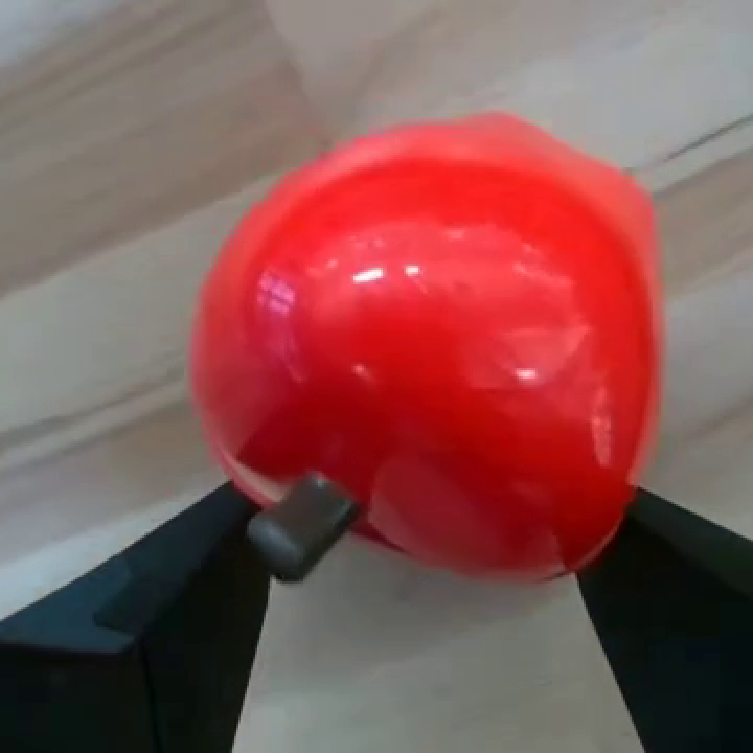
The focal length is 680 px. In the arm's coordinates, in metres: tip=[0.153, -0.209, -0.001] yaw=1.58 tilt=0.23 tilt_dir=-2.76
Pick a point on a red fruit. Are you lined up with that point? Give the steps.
Red fruit: pixel (427, 344)
Going straight down, the gripper lands at: (429, 496)
Gap right in the image: about -0.001 m
Gap up in the image: about 0.027 m
Image right, in the arm's axes = (cos(yaw), sin(yaw)) = (cos(1.58), sin(1.58)) = (-0.009, 1.000)
Image up, in the arm's axes = (-sin(yaw), cos(yaw)) = (-1.000, -0.009)
Move = gap right * image right + gap up * image up = -0.001 * (-0.009, 1.000) + 0.027 * (-1.000, -0.009) = (-0.027, -0.001) m
New position = tip + move = (0.153, -0.209) + (-0.027, -0.001) = (0.126, -0.210) m
Length of the move = sqrt((-0.027)^2 + (-0.001)^2) = 0.027 m
Lined up (within 0.02 m)? 0.027 >= 0.02, so no
